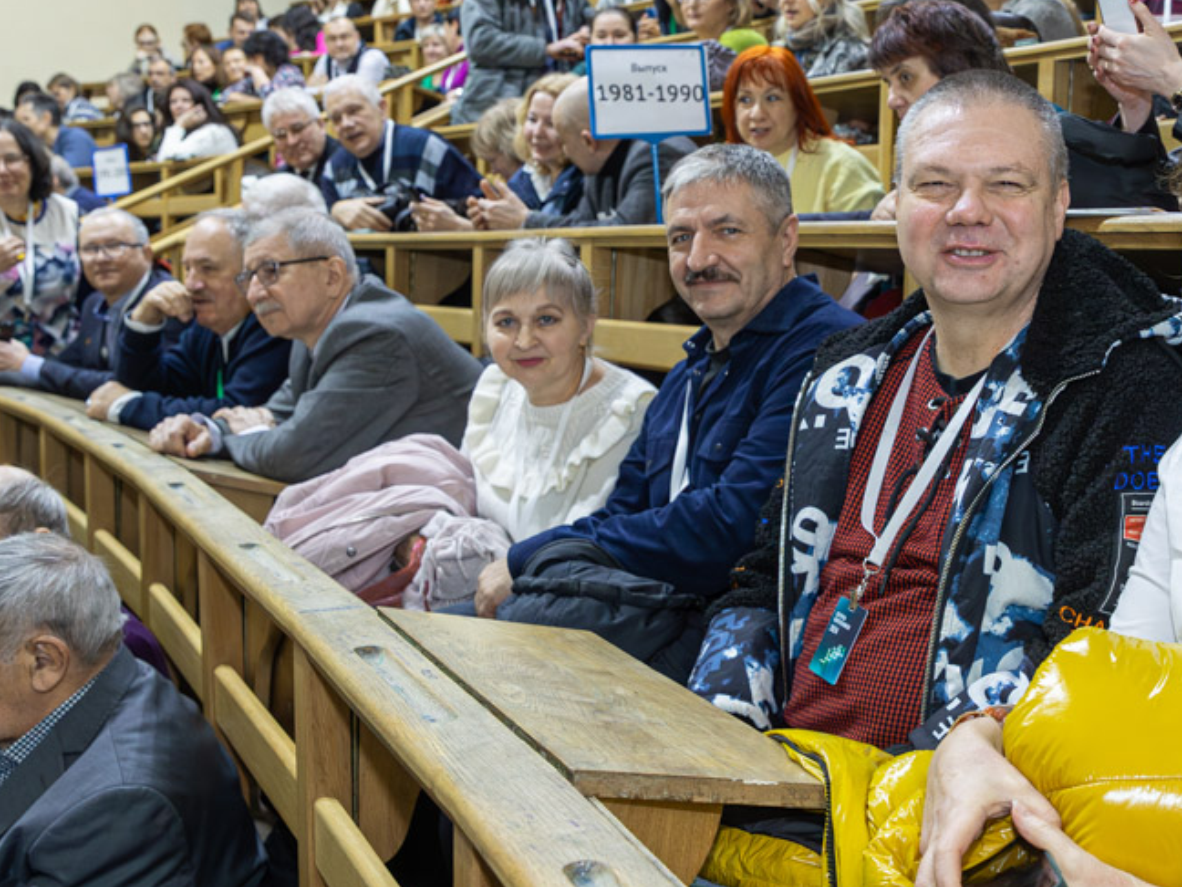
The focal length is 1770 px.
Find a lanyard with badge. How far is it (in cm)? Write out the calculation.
Location: (894, 517)
Endpoints: (821, 679), (931, 329)
Apparent span = √((931 - 821)² + (679 - 329)²) = 367 px
Physical span ≈ 46.7 cm
Distance from the camera = focal length · physical span / apparent span = 1770 · 46.7 / 367 = 225.2 cm
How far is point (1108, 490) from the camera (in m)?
2.096
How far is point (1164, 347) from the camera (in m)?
2.191
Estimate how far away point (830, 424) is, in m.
2.358
